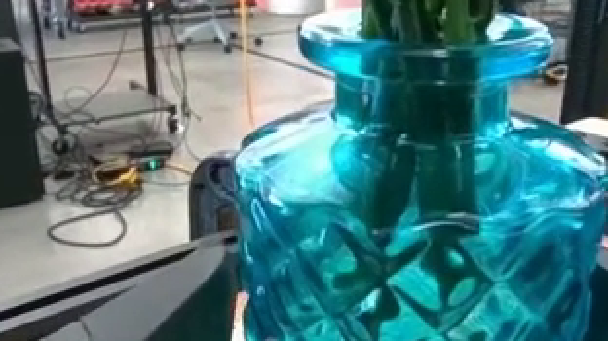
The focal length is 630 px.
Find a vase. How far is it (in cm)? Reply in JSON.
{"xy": [423, 213], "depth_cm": 8.0}
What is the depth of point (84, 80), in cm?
340.4
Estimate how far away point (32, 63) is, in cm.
300.8
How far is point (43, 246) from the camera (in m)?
2.01
